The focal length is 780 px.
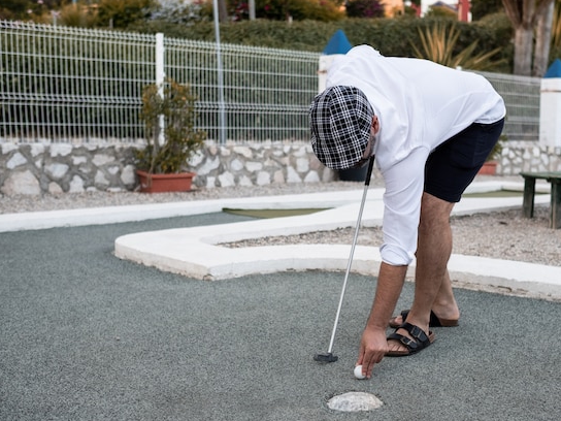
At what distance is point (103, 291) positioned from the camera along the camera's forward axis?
474cm

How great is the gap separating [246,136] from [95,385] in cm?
845

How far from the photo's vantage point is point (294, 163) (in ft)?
39.2

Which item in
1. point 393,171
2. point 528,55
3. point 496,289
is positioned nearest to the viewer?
point 393,171

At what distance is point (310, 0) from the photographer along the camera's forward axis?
22.4m

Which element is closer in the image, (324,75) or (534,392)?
(534,392)

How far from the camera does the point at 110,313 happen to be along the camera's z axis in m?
4.21

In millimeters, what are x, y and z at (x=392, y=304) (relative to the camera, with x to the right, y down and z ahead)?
(446, 376, 3093)

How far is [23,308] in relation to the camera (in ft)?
14.2

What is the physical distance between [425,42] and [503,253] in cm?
1194

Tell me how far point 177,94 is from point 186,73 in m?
0.67

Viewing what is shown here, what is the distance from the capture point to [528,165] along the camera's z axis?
50.9ft

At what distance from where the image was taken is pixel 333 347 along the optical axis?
3622 millimetres

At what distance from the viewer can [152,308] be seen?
432 centimetres

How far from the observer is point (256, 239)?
6550mm

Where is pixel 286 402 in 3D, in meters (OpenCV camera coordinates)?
(0.02, 0.73, 2.93)

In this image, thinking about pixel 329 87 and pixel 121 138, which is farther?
pixel 121 138

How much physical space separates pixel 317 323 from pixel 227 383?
3.23 feet

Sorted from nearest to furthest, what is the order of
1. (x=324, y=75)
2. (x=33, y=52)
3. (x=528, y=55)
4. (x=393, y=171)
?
(x=393, y=171) < (x=33, y=52) < (x=324, y=75) < (x=528, y=55)

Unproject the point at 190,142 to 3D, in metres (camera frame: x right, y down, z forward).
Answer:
(-1.18, -0.88, 10.15)

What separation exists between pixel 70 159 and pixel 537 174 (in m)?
5.65

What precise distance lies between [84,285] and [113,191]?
17.8 ft

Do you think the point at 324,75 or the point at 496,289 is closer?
the point at 496,289
